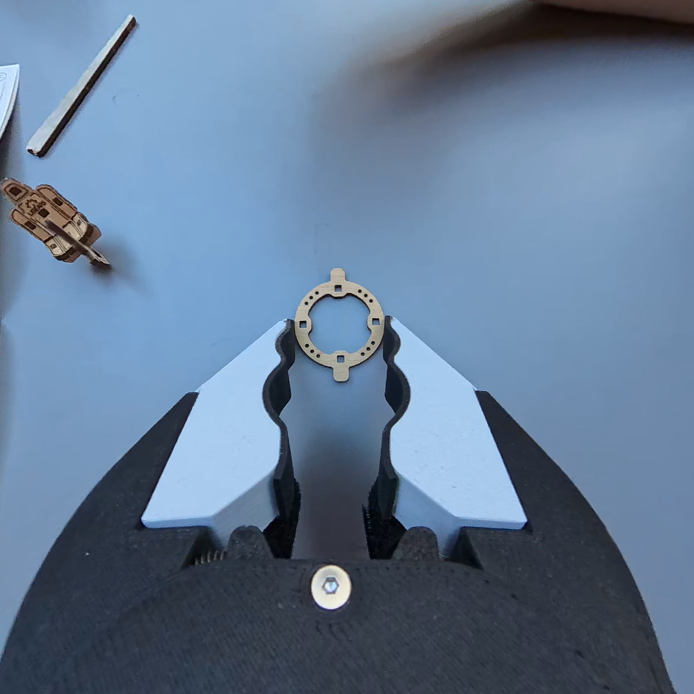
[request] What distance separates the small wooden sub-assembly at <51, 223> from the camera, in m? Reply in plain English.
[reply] In camera coordinates, the small wooden sub-assembly at <51, 223> has a depth of 0.133 m.
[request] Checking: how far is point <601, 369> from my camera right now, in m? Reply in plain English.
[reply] Along the camera's viewing axis, point <601, 369> is 0.151 m out.
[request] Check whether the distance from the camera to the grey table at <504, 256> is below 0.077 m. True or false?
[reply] false
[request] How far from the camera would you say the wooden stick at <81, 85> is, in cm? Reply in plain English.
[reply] In this image, the depth of the wooden stick at <81, 85> is roughly 17.9 cm.
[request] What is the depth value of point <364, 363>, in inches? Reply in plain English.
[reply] Point <364, 363> sits 6.0 in from the camera.
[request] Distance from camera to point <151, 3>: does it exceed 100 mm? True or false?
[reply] true
